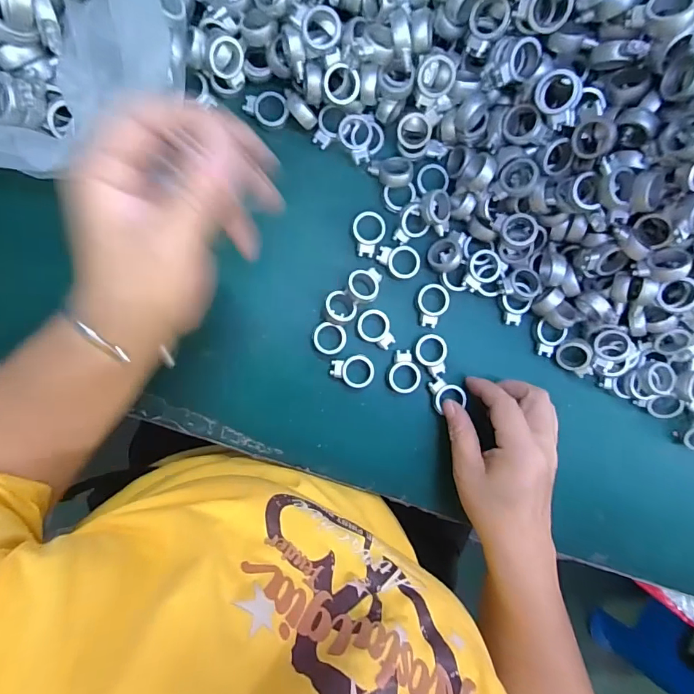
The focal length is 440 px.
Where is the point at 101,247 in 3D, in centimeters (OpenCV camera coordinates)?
(-11.1, -4.4, 19.6)

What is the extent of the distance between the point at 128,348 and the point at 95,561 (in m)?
0.098

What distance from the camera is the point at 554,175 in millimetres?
330

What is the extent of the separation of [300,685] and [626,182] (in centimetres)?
35.2

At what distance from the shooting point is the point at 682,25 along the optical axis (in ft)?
0.870

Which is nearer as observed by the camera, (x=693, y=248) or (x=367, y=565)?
(x=367, y=565)

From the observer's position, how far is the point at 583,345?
1.159 ft

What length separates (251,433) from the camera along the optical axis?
34.8 centimetres

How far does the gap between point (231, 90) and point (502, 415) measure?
1.020ft

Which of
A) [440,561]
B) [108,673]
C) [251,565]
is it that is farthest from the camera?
[440,561]

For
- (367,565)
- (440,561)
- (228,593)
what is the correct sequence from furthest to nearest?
(440,561) > (367,565) > (228,593)

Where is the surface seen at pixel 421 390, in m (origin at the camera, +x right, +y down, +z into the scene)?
(0.060, 0.037, 0.359)

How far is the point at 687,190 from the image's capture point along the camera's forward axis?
295 mm

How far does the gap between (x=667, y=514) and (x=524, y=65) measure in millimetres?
381

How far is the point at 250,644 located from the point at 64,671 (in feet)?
0.237

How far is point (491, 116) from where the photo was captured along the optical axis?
1.061 feet

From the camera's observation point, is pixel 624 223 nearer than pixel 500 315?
Yes

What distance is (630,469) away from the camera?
38.3cm

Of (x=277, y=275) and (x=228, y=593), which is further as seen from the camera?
(x=277, y=275)

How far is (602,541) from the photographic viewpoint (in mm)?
380

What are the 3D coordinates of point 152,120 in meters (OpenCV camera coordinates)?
(-0.079, -0.091, 0.179)

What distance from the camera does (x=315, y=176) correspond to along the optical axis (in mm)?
349

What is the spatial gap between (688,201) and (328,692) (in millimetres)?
349
